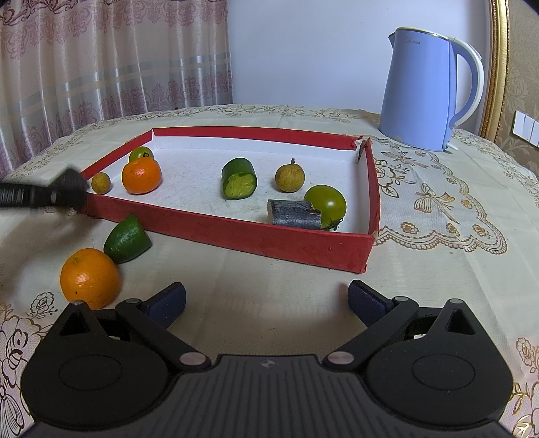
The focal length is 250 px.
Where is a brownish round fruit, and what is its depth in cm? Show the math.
Position in the image: (289, 177)
Edge pixels: (277, 187), (302, 168)
Size in pixels = sqrt((302 - 277)**2 + (187 - 168)**2) = 31 px
True size ~ 3.1 cm
Distance from the camera = focal length * true size / size in pixels = 250 * 3.1 / 31 = 25.0 cm
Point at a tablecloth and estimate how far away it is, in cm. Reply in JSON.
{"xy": [269, 279], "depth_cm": 16.5}
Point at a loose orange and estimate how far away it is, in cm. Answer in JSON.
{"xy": [89, 278], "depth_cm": 12.3}
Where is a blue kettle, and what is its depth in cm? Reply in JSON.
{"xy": [428, 90], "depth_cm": 33.0}
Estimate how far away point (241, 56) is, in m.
1.097
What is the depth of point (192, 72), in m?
1.058
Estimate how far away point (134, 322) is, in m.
0.070
